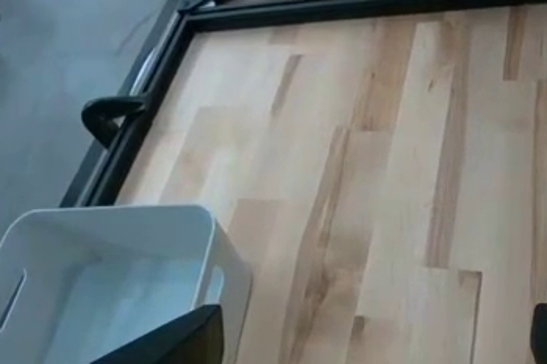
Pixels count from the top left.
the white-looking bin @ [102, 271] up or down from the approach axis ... down
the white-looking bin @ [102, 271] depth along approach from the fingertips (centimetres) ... 32.4
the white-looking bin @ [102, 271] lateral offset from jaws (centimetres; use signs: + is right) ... -22.3
